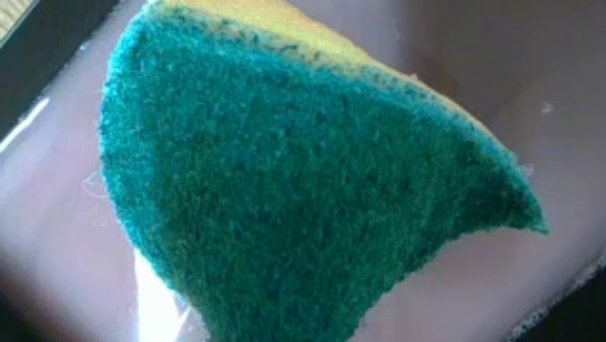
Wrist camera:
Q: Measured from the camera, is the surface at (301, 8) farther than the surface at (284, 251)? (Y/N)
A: Y.
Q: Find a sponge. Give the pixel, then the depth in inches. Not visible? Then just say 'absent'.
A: (287, 198), 3 in
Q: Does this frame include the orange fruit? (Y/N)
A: N.
